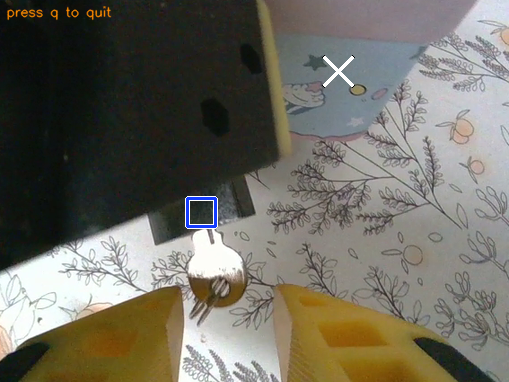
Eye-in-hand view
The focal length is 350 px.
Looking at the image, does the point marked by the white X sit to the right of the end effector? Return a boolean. True
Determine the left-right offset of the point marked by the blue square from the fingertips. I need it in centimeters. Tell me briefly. It comes to 0.7cm left.
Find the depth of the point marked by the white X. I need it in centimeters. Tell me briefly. That's 10.4cm.
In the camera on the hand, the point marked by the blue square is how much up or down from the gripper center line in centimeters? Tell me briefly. Just 2.5cm up.
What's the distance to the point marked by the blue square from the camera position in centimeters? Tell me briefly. 8.8cm from the camera.
